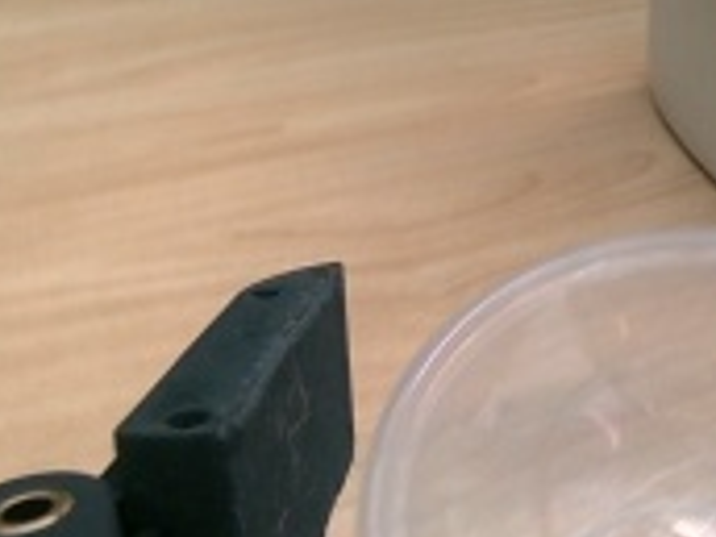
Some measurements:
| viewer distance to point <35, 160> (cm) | 32.4 |
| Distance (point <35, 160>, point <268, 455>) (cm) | 27.0 |
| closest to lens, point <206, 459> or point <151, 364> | point <206, 459> |
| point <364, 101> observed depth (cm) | 34.0 |
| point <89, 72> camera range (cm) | 37.1 |
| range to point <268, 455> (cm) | 7.7 |
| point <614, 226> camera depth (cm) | 27.3 |
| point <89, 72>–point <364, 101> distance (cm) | 10.9 |
